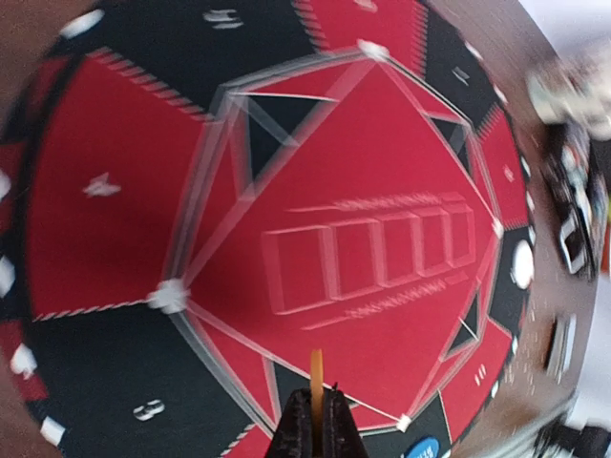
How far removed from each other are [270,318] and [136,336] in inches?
2.80

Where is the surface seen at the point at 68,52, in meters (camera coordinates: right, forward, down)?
(-0.123, 0.109, -0.093)

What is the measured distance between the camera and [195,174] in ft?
0.483

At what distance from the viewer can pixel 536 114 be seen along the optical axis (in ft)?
1.164

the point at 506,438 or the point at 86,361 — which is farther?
the point at 506,438

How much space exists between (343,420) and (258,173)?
127mm

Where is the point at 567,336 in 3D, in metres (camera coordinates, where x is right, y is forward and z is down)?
(0.389, 0.375, 0.151)

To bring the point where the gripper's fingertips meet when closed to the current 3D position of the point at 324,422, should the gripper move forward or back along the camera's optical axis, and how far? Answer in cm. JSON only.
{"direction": "back", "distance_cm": 2.1}

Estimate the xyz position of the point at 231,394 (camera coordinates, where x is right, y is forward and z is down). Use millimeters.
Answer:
(-46, 158, 85)

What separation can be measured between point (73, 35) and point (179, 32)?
5.9 cm

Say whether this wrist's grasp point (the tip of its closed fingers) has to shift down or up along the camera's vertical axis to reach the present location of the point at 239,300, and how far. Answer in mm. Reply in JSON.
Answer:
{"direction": "up", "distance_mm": 21}

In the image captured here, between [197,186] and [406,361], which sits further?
[406,361]

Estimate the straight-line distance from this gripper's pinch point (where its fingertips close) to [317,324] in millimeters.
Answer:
90

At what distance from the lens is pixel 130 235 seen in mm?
133

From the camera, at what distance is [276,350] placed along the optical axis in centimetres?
17.1

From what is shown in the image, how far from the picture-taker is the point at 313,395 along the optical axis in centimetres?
8.5

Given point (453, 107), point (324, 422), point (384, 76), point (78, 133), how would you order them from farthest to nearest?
point (453, 107)
point (384, 76)
point (78, 133)
point (324, 422)

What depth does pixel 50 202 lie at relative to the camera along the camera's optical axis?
0.112m

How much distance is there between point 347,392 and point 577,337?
626 mm

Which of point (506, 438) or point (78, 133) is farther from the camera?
point (506, 438)

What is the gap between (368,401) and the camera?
0.206m

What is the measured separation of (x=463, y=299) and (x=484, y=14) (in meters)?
0.346

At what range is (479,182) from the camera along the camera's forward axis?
0.869ft

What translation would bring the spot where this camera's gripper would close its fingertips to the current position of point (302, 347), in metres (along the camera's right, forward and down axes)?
(-0.008, 0.085, 0.011)

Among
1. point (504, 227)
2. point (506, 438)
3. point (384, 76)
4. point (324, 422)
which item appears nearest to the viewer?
point (324, 422)

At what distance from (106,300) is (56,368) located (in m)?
0.046

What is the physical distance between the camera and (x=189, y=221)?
0.482 ft
